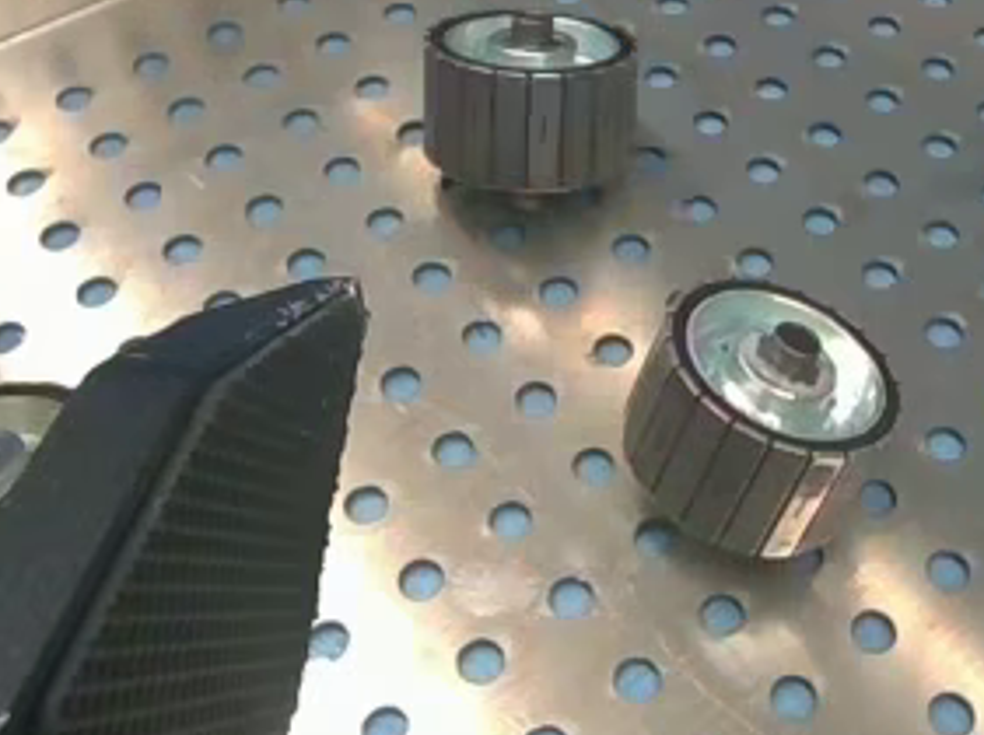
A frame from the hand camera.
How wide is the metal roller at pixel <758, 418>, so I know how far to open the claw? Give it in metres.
0.034 m
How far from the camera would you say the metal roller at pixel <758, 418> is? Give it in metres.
0.193 m
